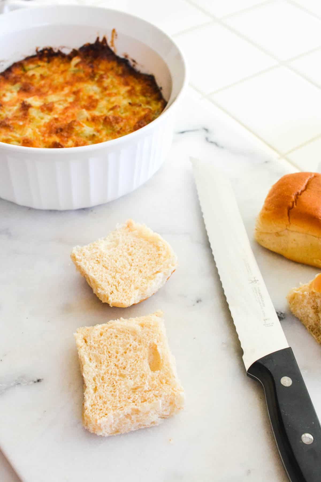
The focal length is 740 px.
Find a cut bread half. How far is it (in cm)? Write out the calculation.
Position in the image: (127, 375)
Endpoints: (127, 319), (128, 431)
Apparent size = sqrt((128 - 127)^2 + (431 - 319)^2) = 112 px
True size: about 6.0 cm
Depth = focal length * true size / apparent size = 740 * 6.0 / 112 = 39.6 cm
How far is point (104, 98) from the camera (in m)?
0.487
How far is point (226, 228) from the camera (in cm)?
45.8
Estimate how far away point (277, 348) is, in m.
0.410
